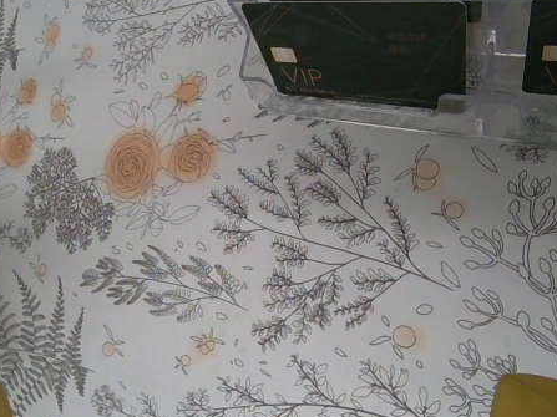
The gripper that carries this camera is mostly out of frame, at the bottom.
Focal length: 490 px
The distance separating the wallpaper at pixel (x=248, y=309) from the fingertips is 0.139 metres.
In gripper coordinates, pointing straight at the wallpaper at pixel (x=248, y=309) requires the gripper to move down.
